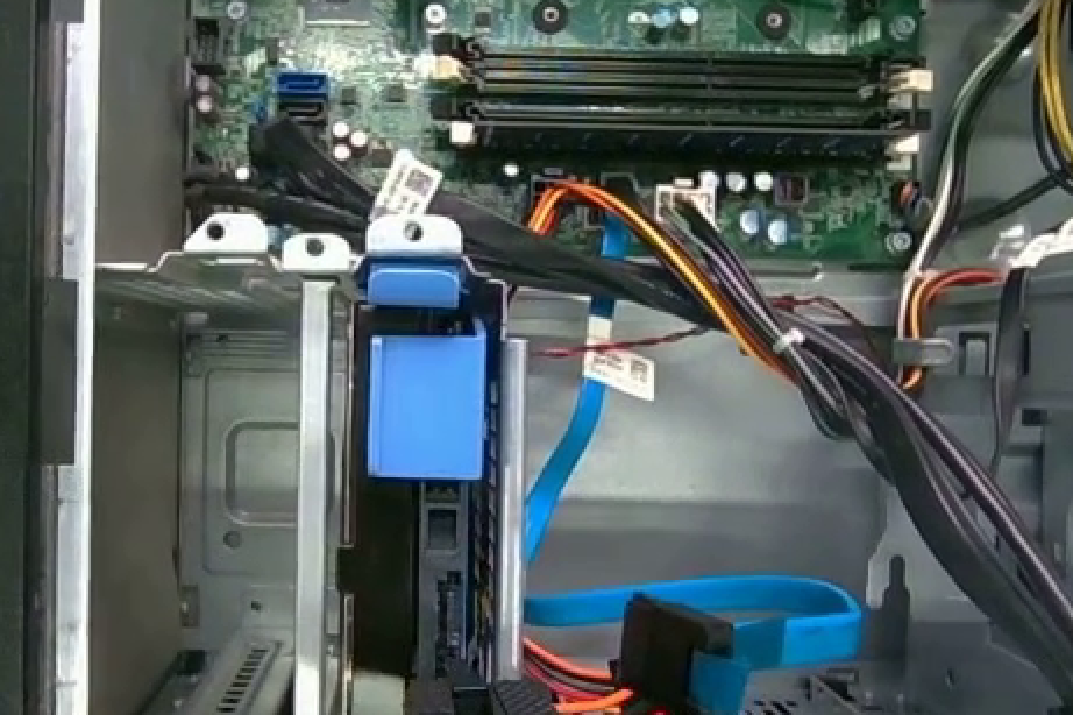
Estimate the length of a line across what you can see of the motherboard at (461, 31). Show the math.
Actual size: about 24.2 cm
Edges: (194, 31), (920, 31)
Apparent size = 920 - 194 = 726 px
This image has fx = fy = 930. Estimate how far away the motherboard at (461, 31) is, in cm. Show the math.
Depth = focal length * actual size / apparent size = 930 * 24.2 / 726 = 31.0 cm
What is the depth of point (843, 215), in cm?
31.0
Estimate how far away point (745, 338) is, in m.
0.257
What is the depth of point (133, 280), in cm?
18.8
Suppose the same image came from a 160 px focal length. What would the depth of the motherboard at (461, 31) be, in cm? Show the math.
Depth = focal length * actual size / apparent size = 160 * 24.2 / 726 = 5.3 cm
